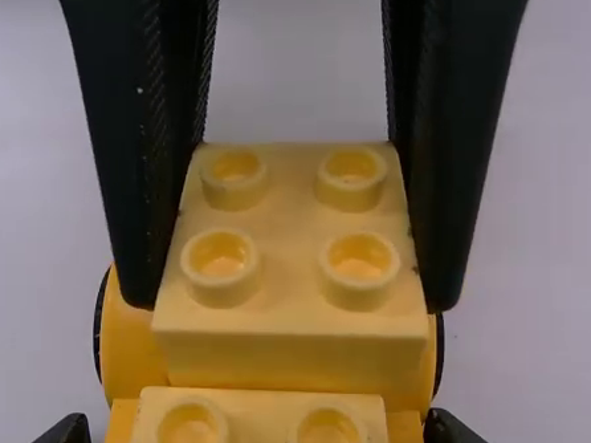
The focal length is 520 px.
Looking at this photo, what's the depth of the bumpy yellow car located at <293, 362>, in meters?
0.065 meters

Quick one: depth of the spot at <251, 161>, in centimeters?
7.9 centimeters

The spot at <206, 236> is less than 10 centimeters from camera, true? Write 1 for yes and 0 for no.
1

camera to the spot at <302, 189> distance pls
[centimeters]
7.7 centimeters

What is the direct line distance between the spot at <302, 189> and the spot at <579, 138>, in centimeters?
12.0 centimeters

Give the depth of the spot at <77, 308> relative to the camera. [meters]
0.115 meters

